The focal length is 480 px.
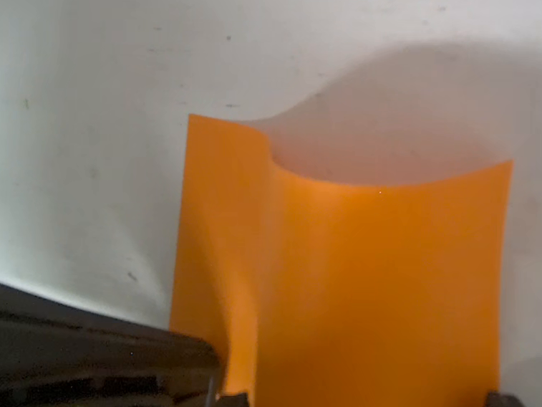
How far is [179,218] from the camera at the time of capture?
0.129 m

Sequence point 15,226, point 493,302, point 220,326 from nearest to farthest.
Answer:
point 493,302
point 220,326
point 15,226

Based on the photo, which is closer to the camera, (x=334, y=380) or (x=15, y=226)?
(x=334, y=380)

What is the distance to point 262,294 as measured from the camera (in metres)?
0.106

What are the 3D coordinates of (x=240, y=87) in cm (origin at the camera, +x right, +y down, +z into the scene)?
(-0.6, -2.5, 11.2)

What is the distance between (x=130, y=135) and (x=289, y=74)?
0.166 ft

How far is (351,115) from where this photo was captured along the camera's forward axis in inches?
3.88

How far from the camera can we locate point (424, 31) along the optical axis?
87 mm

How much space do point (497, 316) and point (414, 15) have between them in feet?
0.186

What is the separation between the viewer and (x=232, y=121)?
0.378 feet

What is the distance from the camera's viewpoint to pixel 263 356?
0.104 meters

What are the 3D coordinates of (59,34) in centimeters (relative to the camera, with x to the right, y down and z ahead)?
(-5.7, -4.5, 14.2)

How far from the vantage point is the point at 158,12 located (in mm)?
122

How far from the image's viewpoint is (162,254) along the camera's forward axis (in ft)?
0.443

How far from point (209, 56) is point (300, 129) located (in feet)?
0.094

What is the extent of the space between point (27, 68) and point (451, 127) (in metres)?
0.124

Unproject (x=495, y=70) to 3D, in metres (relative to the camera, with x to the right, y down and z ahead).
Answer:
(0.042, -0.023, 0.082)

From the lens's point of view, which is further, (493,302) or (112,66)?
(112,66)

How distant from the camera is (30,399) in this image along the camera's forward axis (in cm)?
9.4

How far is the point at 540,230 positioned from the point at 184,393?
0.273 feet

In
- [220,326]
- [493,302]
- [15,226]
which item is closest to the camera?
[493,302]

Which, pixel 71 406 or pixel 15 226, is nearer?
pixel 71 406

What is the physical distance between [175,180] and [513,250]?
0.082 meters
